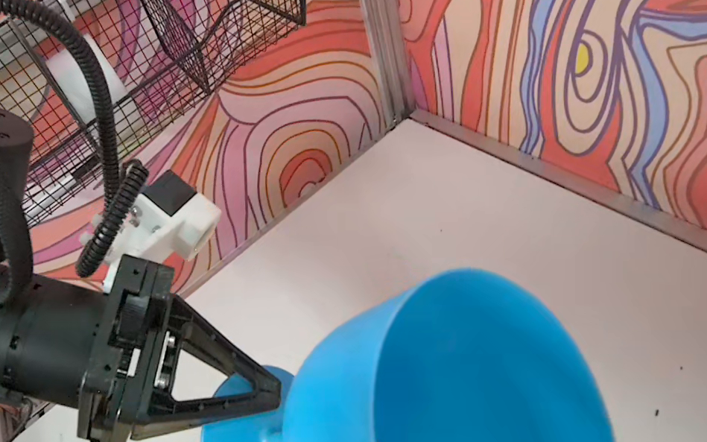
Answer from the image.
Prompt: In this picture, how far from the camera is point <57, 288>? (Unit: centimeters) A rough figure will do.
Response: Roughly 23 centimeters

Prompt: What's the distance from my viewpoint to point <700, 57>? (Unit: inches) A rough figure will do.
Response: Roughly 20 inches

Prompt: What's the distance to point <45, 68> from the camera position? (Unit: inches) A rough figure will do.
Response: Roughly 16 inches

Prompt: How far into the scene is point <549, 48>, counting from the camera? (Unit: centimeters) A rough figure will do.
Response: Roughly 60 centimeters

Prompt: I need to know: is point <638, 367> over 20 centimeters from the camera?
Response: Yep

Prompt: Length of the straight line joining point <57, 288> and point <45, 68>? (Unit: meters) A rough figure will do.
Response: Roughly 0.29 meters

